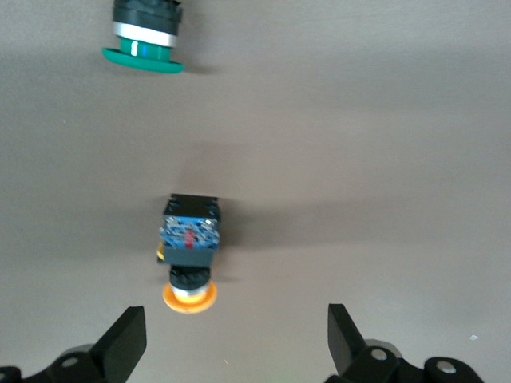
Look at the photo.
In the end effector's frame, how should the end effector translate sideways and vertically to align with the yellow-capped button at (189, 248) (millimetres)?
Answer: In the tool frame, pointing the fingers straight at the yellow-capped button at (189, 248) calls for a shift of 33 mm to the left and 26 mm up.
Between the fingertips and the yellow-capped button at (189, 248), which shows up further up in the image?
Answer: The yellow-capped button at (189, 248) is further up in the image.
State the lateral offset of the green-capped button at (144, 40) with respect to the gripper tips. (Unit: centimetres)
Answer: The horizontal offset in the image from the tool tip to the green-capped button at (144, 40) is 4.1 cm to the left.
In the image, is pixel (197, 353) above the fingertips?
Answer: No.
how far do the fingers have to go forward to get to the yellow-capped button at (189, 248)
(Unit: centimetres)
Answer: In the gripper's forward direction, the gap from the tips to the yellow-capped button at (189, 248) measures 3.3 cm.
